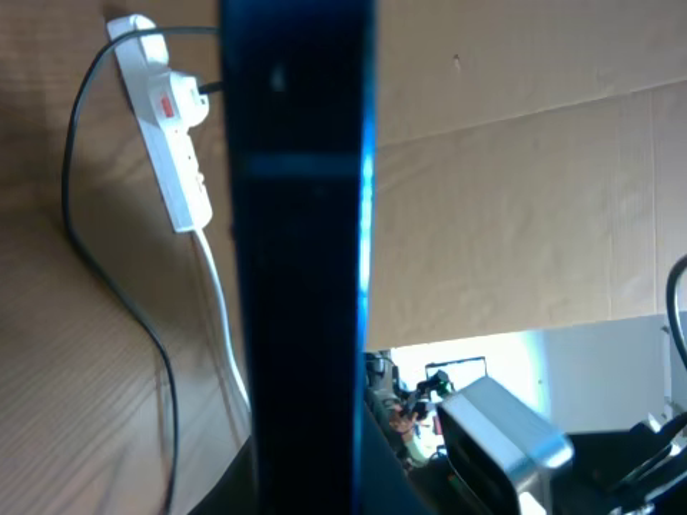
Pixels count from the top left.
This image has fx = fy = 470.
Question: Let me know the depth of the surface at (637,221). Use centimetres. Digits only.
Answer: 83.2

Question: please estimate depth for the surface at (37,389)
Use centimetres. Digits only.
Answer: 27.1

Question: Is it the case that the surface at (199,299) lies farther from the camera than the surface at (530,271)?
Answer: no

